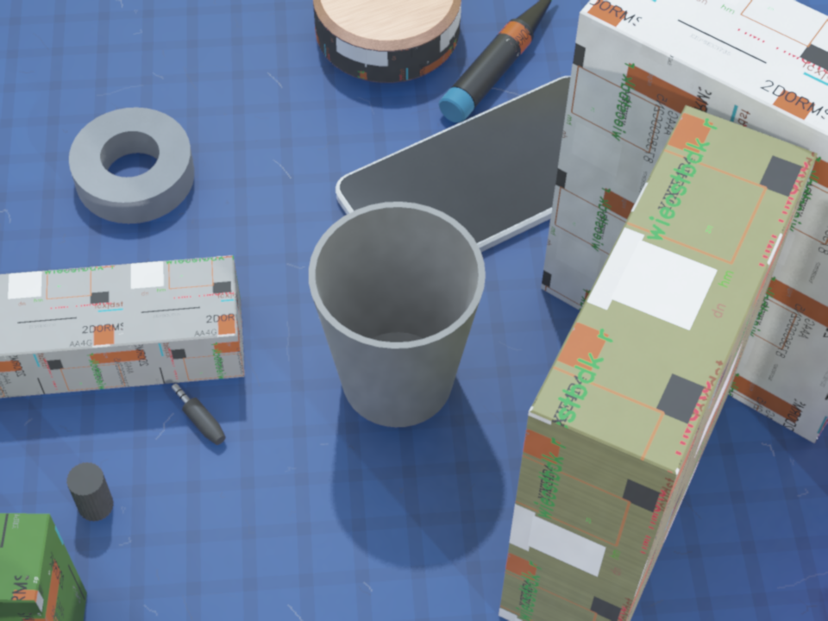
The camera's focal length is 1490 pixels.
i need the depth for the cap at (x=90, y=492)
68.7 cm.

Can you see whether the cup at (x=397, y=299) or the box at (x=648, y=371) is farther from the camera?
The cup.

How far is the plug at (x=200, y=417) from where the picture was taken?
73.0 cm.

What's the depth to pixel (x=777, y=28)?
60.5 cm.

